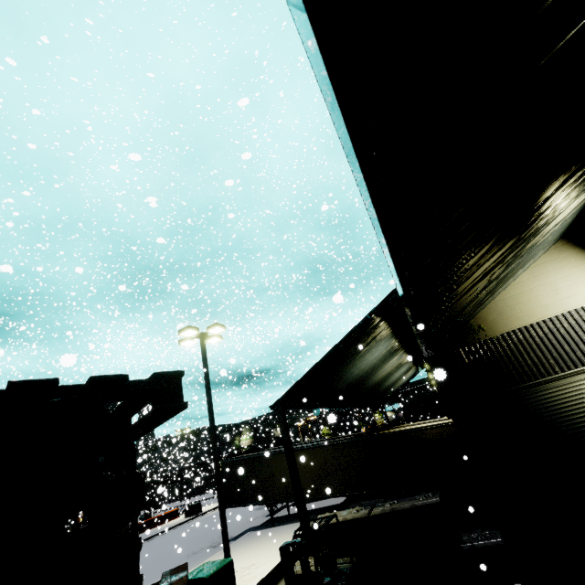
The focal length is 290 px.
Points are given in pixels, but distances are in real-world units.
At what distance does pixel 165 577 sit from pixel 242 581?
12.6 metres

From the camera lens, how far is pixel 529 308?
895 centimetres

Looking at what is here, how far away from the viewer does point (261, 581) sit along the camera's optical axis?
418 inches

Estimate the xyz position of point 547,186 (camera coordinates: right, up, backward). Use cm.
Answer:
(394, 163, -452)

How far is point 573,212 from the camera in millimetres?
7387

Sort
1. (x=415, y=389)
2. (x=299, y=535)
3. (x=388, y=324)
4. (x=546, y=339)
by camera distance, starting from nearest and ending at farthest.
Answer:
(x=299, y=535), (x=546, y=339), (x=388, y=324), (x=415, y=389)

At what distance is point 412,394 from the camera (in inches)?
2857

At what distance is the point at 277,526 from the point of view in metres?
17.7

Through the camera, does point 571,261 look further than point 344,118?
Yes

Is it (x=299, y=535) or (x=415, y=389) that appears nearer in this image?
(x=299, y=535)

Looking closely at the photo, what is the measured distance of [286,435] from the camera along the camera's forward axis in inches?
430

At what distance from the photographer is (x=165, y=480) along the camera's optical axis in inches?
2876

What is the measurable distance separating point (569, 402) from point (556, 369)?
0.89 meters

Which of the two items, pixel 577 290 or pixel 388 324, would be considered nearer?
pixel 577 290

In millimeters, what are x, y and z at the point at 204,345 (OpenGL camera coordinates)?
(-4304, -2565, -14273)

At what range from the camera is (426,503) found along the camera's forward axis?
7.74m

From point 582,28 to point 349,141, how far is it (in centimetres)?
222

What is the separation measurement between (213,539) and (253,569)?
439 inches

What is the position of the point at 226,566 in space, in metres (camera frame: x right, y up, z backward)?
(-2.22, -9.16, -9.79)

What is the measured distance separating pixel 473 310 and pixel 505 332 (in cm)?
161

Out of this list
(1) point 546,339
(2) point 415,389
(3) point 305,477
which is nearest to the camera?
(1) point 546,339

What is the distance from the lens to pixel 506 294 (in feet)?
30.6

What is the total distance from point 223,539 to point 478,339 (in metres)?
11.5
